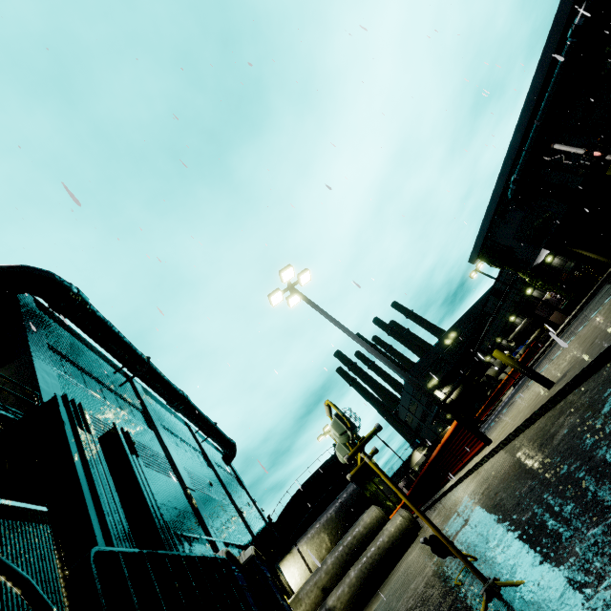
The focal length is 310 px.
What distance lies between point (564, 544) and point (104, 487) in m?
2.77

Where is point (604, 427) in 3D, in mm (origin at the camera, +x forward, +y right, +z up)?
(2812, 2755, -1121)

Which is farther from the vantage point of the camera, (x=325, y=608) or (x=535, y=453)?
(x=325, y=608)

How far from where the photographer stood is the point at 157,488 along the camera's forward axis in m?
11.3

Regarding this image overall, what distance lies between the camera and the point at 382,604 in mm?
7051

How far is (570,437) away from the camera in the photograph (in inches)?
137

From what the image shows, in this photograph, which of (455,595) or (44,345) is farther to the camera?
(44,345)

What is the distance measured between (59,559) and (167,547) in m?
0.43

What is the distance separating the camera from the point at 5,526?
5.05 metres

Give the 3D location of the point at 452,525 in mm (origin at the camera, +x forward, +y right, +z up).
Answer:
(6207, 2997, -4471)

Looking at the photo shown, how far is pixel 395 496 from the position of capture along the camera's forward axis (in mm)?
43844

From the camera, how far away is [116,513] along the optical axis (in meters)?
1.24

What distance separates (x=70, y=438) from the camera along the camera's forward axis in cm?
135

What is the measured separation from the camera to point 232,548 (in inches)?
559

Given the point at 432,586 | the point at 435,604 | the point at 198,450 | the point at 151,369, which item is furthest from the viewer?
the point at 198,450

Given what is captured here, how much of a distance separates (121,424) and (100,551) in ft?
46.0

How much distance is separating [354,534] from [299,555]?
6113 millimetres

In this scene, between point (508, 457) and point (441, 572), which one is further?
point (508, 457)

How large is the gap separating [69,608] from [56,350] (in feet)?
45.1

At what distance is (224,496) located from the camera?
19484mm

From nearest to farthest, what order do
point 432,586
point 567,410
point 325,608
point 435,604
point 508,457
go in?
point 435,604, point 432,586, point 567,410, point 508,457, point 325,608

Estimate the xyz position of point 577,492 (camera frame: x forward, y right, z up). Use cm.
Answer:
(238, 212, -145)

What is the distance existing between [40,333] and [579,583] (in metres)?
14.1
